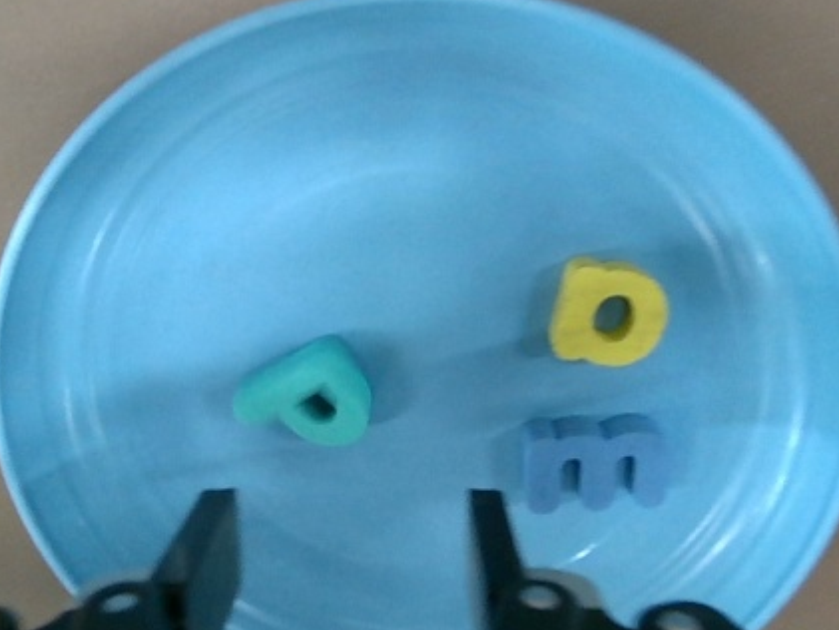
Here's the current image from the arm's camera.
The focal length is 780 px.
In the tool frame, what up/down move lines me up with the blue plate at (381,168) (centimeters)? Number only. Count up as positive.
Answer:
7.7
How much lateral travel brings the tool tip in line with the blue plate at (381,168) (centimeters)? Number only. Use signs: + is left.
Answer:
-0.6
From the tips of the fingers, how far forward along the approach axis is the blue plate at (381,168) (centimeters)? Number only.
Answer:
1.6
